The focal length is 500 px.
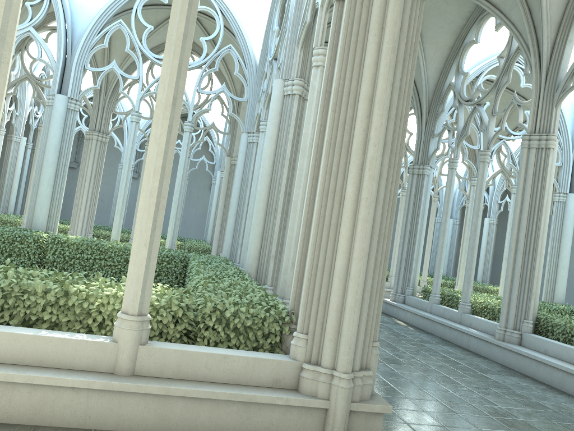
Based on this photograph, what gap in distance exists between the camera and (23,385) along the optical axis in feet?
11.4

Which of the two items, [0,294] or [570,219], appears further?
[570,219]

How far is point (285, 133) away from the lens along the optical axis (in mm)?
7802

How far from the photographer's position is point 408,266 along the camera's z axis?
43.2ft

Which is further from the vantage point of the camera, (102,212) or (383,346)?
(102,212)

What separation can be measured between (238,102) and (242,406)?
1415 centimetres

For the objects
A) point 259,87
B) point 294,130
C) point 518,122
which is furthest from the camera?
point 259,87

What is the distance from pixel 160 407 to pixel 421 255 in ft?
35.2

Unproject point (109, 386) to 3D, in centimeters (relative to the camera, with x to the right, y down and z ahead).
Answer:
(-126, 122, 354)

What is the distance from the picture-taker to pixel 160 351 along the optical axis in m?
3.81

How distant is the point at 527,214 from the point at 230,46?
26.1 ft

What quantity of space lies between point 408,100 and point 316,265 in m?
1.63

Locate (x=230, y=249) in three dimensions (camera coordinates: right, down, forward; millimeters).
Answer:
(-1409, 840, 12313)

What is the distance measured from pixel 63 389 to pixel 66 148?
9.30 metres

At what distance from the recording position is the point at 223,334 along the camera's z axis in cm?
428

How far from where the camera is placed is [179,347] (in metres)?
3.89

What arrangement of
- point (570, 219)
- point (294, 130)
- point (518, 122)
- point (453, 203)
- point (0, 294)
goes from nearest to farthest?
point (0, 294), point (294, 130), point (518, 122), point (570, 219), point (453, 203)

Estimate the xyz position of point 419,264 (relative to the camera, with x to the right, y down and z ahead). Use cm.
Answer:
(356, 130, 1335)

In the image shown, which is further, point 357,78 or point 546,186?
point 546,186

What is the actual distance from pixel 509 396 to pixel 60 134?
1041cm

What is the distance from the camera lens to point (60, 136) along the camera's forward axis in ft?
37.6

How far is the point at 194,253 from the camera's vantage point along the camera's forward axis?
10.8 metres

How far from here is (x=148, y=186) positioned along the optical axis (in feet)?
12.6
